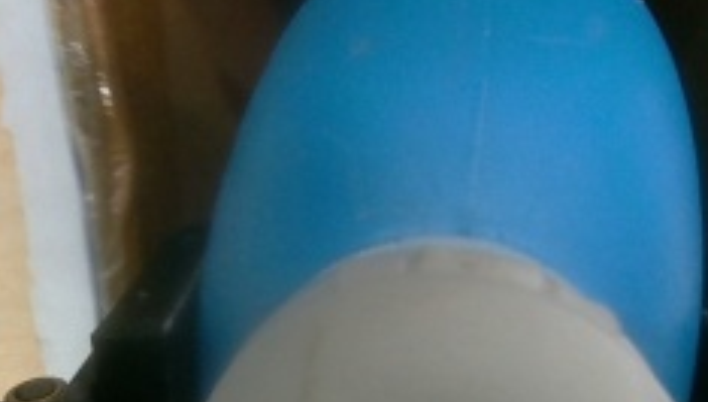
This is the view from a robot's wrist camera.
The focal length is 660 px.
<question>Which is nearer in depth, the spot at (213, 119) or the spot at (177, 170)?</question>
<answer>spot at (177, 170)</answer>
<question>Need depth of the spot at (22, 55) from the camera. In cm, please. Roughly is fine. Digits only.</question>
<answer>26</answer>
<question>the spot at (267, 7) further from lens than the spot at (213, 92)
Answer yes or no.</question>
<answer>yes</answer>
